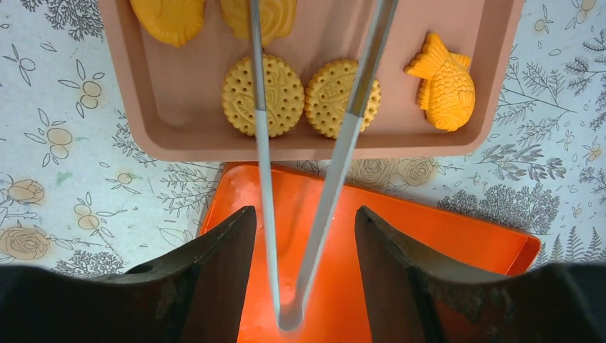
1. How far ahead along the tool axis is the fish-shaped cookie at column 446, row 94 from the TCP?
0.083 m
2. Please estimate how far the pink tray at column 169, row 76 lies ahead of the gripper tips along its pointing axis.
0.072 m
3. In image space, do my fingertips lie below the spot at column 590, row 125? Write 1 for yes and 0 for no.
1
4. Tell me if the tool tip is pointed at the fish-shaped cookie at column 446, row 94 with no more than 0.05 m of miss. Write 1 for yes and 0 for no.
0
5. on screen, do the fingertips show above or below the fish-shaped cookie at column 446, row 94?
below
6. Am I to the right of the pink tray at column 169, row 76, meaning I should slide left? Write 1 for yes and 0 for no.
1
